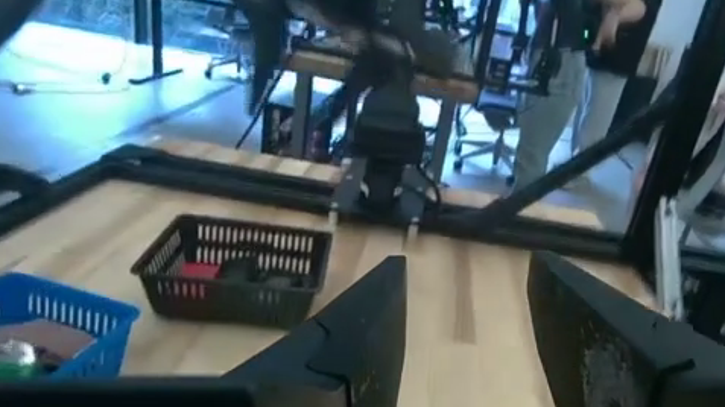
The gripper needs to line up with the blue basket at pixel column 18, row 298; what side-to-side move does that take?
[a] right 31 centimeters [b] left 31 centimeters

b

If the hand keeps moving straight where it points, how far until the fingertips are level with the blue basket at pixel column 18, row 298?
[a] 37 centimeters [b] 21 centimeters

b

